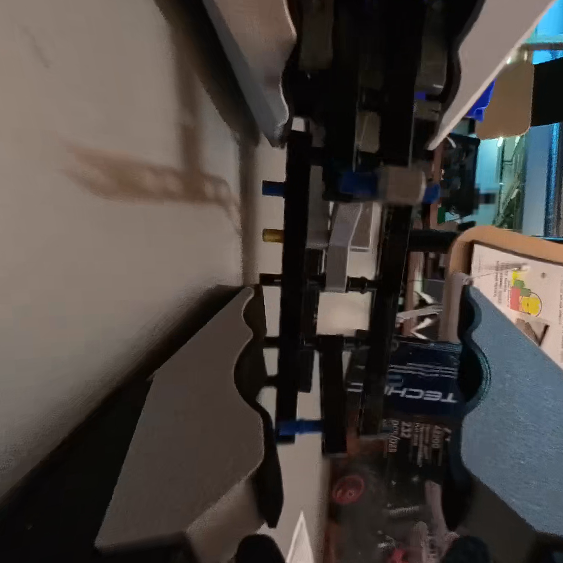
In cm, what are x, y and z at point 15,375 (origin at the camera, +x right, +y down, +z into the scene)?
(-4.1, 1.6, 7.6)

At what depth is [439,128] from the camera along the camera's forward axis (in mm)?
131

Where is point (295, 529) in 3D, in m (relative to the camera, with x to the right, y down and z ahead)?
(0.011, 0.147, 0.231)

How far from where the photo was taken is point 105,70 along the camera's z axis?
0.305ft

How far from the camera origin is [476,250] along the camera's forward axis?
16.43 inches

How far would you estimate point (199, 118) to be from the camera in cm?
12.4

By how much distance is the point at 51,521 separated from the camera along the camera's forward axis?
2.66 inches

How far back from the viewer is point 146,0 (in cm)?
10.3

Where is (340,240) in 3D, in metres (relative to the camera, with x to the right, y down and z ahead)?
(0.022, -0.013, 0.138)

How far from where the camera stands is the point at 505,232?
0.434 metres

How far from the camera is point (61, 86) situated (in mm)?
84

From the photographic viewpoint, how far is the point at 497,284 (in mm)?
415
